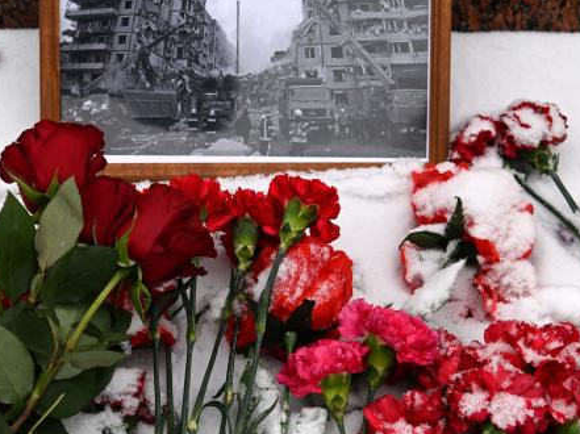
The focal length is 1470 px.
> I need the actual distance from the wooden picture frame at pixel (333, 13) to the pink carnation at pixel (391, 330), not the on-screen one. Roughly is fine.
30 cm
> Work out which of the pink carnation at pixel (391, 330) and the framed photograph at pixel (247, 21) is closer to the camera.
The pink carnation
